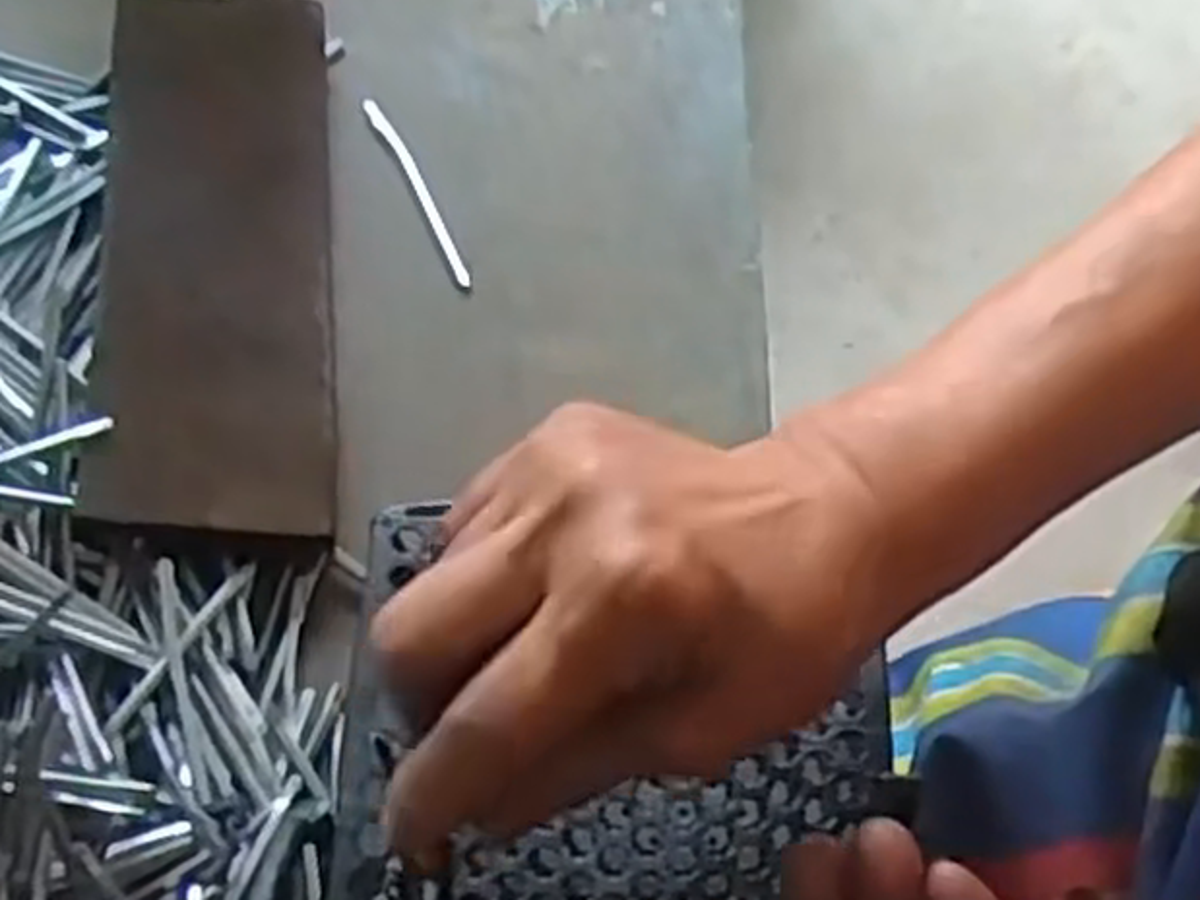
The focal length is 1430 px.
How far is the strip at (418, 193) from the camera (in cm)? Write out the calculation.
Edge pixels: (368, 98), (471, 291)
Physical size ≈ 9.0 cm
Size in the image = √((471 - 368)² + (291 - 98)²) = 219 px
Distance from the camera = focal length × physical size / size in the image = 1430 × 9.0 / 219 = 58.8 cm
